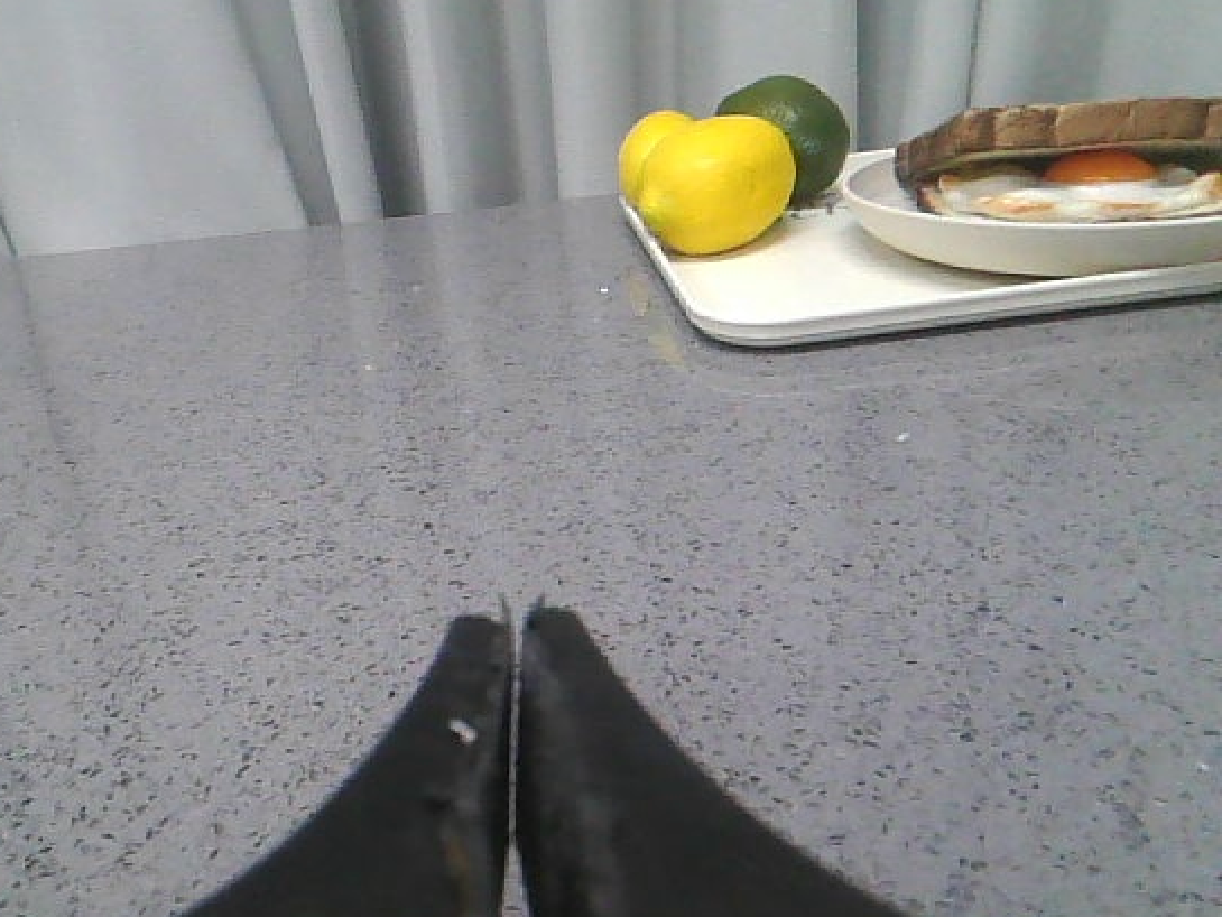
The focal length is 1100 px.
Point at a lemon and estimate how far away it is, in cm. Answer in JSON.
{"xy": [716, 180], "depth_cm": 50.8}
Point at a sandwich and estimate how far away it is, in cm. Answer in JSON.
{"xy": [1095, 162], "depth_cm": 48.1}
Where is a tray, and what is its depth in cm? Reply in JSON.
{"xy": [815, 281], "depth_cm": 48.5}
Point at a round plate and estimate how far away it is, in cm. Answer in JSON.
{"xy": [949, 241], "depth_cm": 44.8}
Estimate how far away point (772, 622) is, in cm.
25.6
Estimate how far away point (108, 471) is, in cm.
38.7
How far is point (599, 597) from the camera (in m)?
0.276
